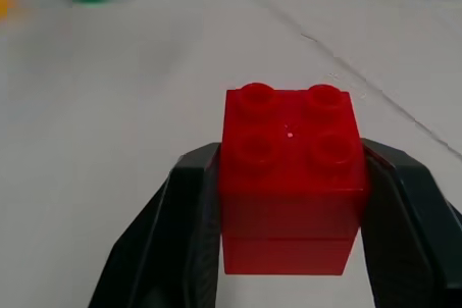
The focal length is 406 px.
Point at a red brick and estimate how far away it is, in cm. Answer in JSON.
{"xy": [291, 175], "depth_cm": 8.1}
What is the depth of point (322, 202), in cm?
8.1
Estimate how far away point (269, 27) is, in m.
0.405
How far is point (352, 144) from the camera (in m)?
0.083
